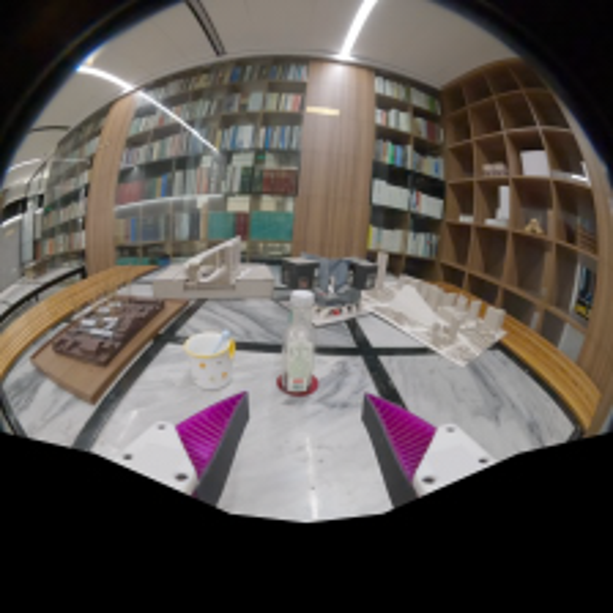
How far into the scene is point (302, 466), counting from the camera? 30.6 centimetres
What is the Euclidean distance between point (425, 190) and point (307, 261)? 266.7 centimetres
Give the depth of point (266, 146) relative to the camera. 200.0 centimetres
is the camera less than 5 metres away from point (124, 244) yes
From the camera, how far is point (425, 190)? 258.1 centimetres
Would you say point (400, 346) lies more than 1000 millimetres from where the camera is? no
